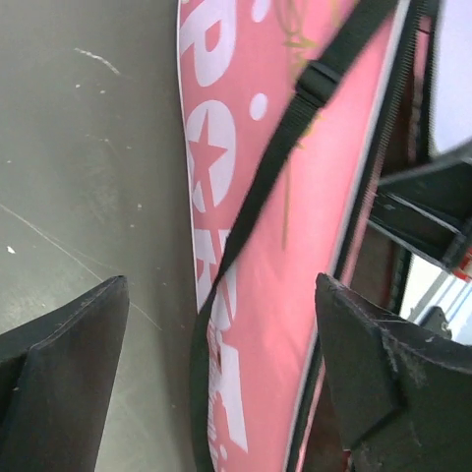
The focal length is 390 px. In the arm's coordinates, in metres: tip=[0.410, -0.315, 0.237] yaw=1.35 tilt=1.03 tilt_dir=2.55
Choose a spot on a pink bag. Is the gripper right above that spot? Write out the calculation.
Pink bag: pixel (259, 437)
Where the gripper would land: (94, 270)
Error right in the picture ≈ 0.084 m
Error up in the picture ≈ -0.112 m
Picture right, in the arm's axes = (cos(yaw), sin(yaw)) = (cos(1.35), sin(1.35)) = (0.219, 0.976)
Picture up, in the arm's axes = (-sin(yaw), cos(yaw)) = (-0.976, 0.219)
Move = error right × picture right + error up × picture up = 0.084 × (0.219, 0.976) + (-0.112) × (-0.976, 0.219) = (0.128, 0.057) m
Target = tip + move = (0.410, -0.315) + (0.128, 0.057) = (0.538, -0.258) m
Distance to move = √(0.128² + 0.057²) = 0.140 m
Lined up (within 0.02 m)? 0.140 ≥ 0.02, so no
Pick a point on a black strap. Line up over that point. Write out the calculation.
Black strap: pixel (318, 83)
Where the gripper would land: (94, 270)
Error right in the picture ≈ 0.079 m
Error up in the picture ≈ 0.109 m
Picture right, in the arm's axes = (cos(yaw), sin(yaw)) = (cos(1.35), sin(1.35)) = (0.219, 0.976)
Picture up, in the arm's axes = (-sin(yaw), cos(yaw)) = (-0.976, 0.219)
Move = error right × picture right + error up × picture up = 0.079 × (0.219, 0.976) + 0.109 × (-0.976, 0.219) = (-0.089, 0.101) m
Target = tip + move = (0.410, -0.315) + (-0.089, 0.101) = (0.321, -0.214) m
Distance to move = √((-0.089)² + 0.101²) = 0.135 m
Already lined up (within 0.02 m)? 0.135 ≥ 0.02, so no
